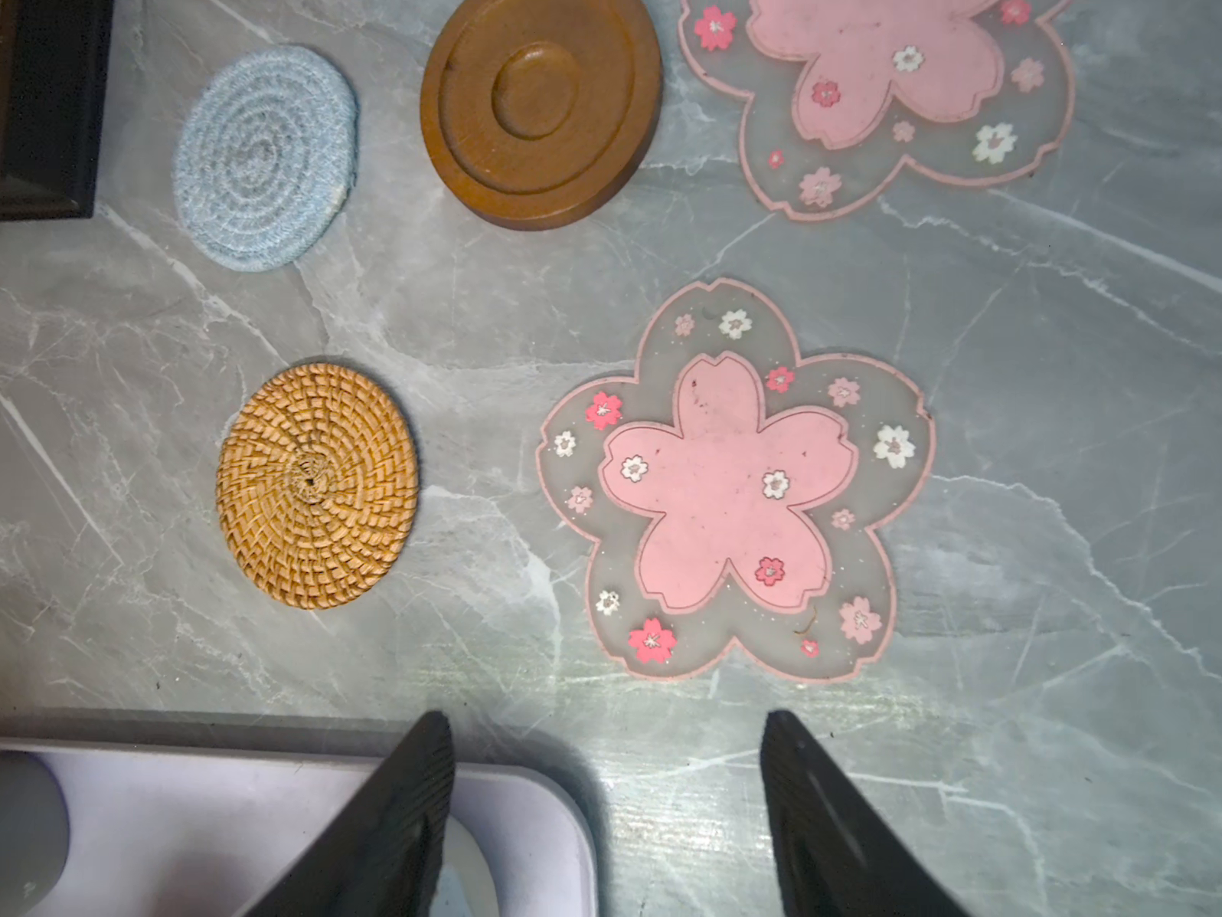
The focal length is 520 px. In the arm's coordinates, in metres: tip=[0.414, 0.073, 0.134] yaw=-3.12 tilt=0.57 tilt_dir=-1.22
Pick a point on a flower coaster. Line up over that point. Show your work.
Flower coaster: pixel (733, 465)
Where the gripper would land: (670, 601)
Offset right in the picture ≈ 0.025 m
Offset up in the picture ≈ 0.052 m
Picture right, in the arm's axes = (cos(yaw), sin(yaw)) = (cos(-3.12), sin(-3.12)) = (-1.000, -0.022)
Picture up, in the arm's axes = (-sin(yaw), cos(yaw)) = (0.022, -1.000)
Move = offset right · picture right + offset up · picture up = 0.025 · (-1.000, -0.022) + 0.052 · (0.022, -1.000) = (-0.024, -0.053) m
Target = tip + move = (0.414, 0.073) + (-0.024, -0.053) = (0.390, 0.020) m
Length of the move = √((-0.024)² + (-0.053)²) = 0.058 m
Lined up before moving (within 0.02 m)? 0.058 ≥ 0.02, so no
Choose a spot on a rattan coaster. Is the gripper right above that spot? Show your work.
Rattan coaster: pixel (319, 474)
Where the gripper would land: (670, 601)
Offset right in the picture ≈ -0.166 m
Offset up in the picture ≈ 0.049 m
Picture right, in the arm's axes = (cos(yaw), sin(yaw)) = (cos(-3.12), sin(-3.12)) = (-1.000, -0.022)
Picture up, in the arm's axes = (-sin(yaw), cos(yaw)) = (0.022, -1.000)
Move = offset right · picture right + offset up · picture up = -0.166 · (-1.000, -0.022) + 0.049 · (0.022, -1.000) = (0.167, -0.045) m
Target = tip + move = (0.414, 0.073) + (0.167, -0.045) = (0.581, 0.028) m
Length of the move = √(0.167² + (-0.045)²) = 0.173 m
Lined up (within 0.02 m)? 0.173 ≥ 0.02, so no
